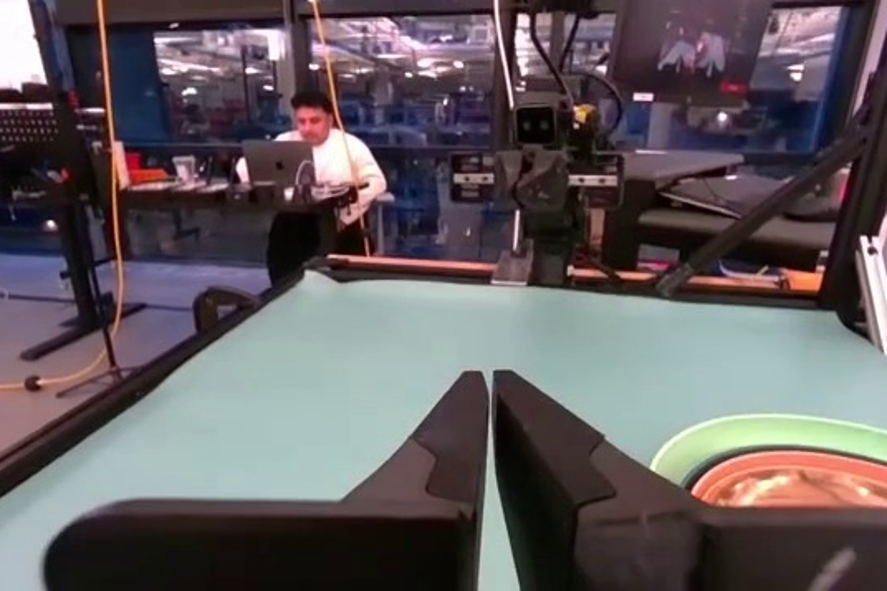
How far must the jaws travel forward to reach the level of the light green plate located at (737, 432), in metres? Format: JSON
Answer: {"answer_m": 0.215}
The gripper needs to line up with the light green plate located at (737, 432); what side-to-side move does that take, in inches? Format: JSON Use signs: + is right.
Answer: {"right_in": 7.7}
